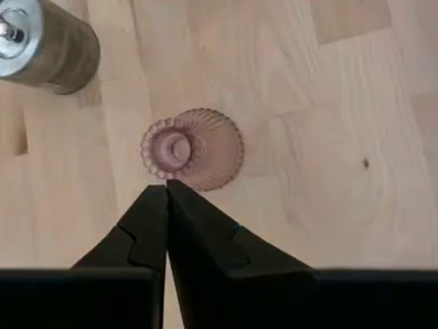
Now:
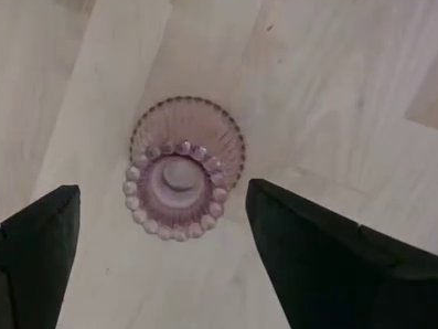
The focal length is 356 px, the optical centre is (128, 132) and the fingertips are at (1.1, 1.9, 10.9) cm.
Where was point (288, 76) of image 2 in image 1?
[232, 66]
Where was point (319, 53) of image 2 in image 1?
[241, 42]
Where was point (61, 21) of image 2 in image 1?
[88, 117]
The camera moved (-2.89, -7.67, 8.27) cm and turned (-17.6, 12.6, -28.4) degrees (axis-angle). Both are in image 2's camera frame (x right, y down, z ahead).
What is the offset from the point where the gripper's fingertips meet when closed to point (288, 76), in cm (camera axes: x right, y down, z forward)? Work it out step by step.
Same point in image 1: (232, 66)
Lens distortion: small
Without the rotation = (232, 66) rotated by (17.6, -12.6, 28.4) degrees = (205, -4)
Parallax in x = 205 - 288 = -83 px
Pixels from centre = 205 - 128 = 77 px
Depth = (focal length * move right - pixels from centre * move ahead) / parallax = (356 * (-2.89) - 77 * 8.27) / (-83) = (-1028.84 - 636.79) / (-83) = -1665.63 / (-83) = 20.1 cm
Right of the camera = (x - centre x) * depth / focal length = (288 - 128) * 20.1 / 356 = 9.0 cm
Down from the camera = (y - centre y) * depth / focal length = (76 - 132) * 20.1 / 356 = -3.2 cm
From the fingertips = (right, down, depth) - fingertips = (9.0, -3.2, 20.1) - (1.1, 1.9, 10.9) = (7.9, -5.1, 9.2) cm
Between the fingers? no
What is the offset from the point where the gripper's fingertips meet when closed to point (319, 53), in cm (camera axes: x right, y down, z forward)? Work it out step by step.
Same point in image 1: (241, 42)
Lens distortion: small
Without the rotation = (241, 42) rotated by (17.6, -12.6, 28.4) degrees = (226, -22)
Parallax in x = 226 - 319 = -93 px
Pixels from centre = 226 - 128 = 98 px
Depth = (focal length * move right - pixels from centre * move ahead) / parallax = (356 * (-2.89) - 98 * 8.27) / (-93) = (-1028.84 - 810.46) / (-93) = -1839.3 / (-93) = 19.8 cm
Right of the camera = (x - centre x) * depth / focal length = (319 - 128) * 19.8 / 356 = 10.6 cm
Down from the camera = (y - centre y) * depth / focal length = (53 - 132) * 19.8 / 356 = -4.4 cm
From the fingertips = (right, down, depth) - fingertips = (10.6, -4.4, 19.8) - (1.1, 1.9, 10.9) = (9.5, -6.3, 8.9) cm
Between the fingers? no
